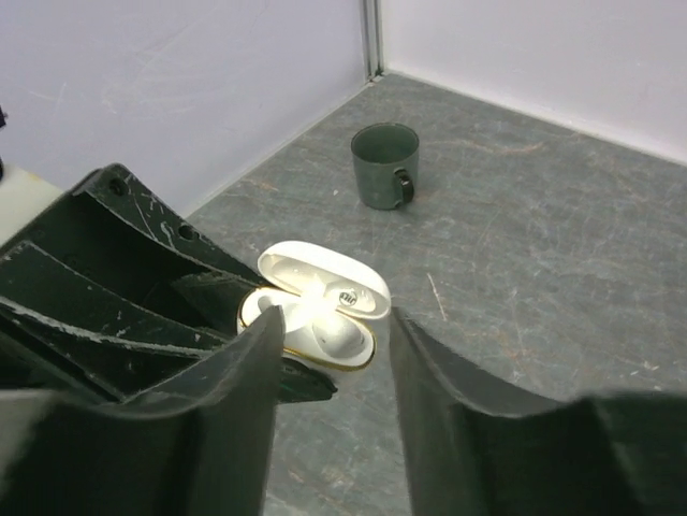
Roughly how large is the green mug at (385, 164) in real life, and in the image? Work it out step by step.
True span ≈ 11.8 cm
Opposite edges: (385, 123), (385, 209)
Span in the image = 209 - 123 = 86 px
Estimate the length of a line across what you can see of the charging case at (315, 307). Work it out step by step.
True span ≈ 4.2 cm
Opposite edges: (291, 357), (342, 254)
Span in the image = sqrt((342 - 291)^2 + (357 - 254)^2) = 115 px
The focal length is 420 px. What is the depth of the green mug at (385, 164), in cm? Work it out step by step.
Distance = focal length * true span / span in the image = 420 * 11.8 / 86 = 57.6 cm
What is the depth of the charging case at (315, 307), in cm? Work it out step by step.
Distance = focal length * true span / span in the image = 420 * 4.2 / 115 = 15.3 cm
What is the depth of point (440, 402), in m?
0.079
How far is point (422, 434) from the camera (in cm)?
9.6
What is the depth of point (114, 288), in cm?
17.4
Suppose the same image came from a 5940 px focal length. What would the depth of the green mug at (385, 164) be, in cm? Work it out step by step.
Distance = focal length * true span / span in the image = 5940 * 11.8 / 86 = 815.0 cm
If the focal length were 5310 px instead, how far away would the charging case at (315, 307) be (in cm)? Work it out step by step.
Distance = focal length * true span / span in the image = 5310 * 4.2 / 115 = 193.9 cm
